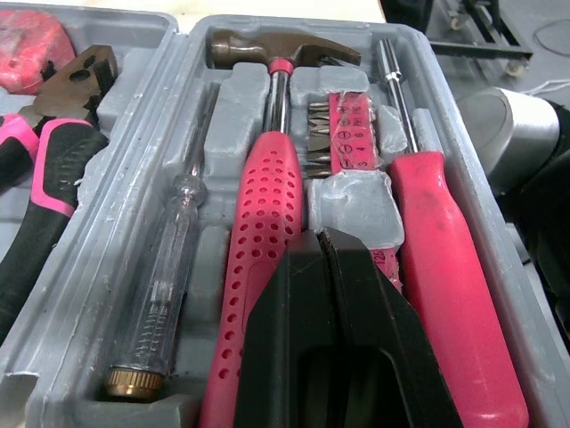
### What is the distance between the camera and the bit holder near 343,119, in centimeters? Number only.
13.4

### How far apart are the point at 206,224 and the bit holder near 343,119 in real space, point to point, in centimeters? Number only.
6.6

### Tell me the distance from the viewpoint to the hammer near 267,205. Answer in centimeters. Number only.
10.5

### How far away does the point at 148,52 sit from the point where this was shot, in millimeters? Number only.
155

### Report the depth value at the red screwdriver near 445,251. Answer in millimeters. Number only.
97

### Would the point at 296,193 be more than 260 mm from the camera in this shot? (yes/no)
No.

